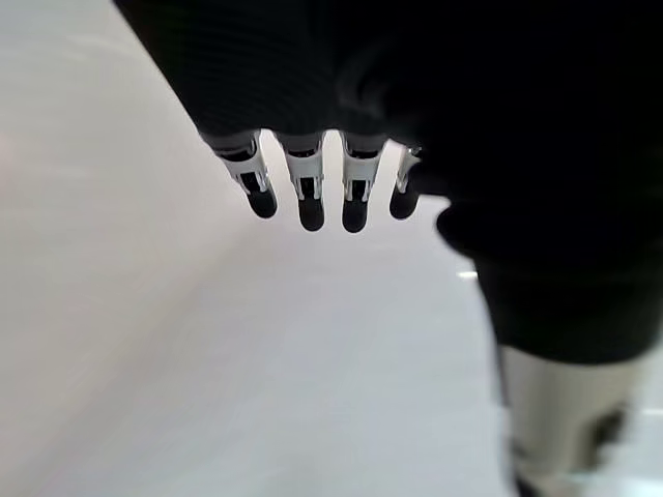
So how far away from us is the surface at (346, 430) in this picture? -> 61.2 cm from the camera.
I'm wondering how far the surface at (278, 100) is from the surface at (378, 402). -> Approximately 64.0 cm.
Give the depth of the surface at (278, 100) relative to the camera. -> Around 7.0 cm.
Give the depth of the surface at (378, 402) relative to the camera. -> Roughly 63.0 cm from the viewpoint.
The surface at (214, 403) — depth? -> Roughly 64.5 cm.
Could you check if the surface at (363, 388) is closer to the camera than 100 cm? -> yes
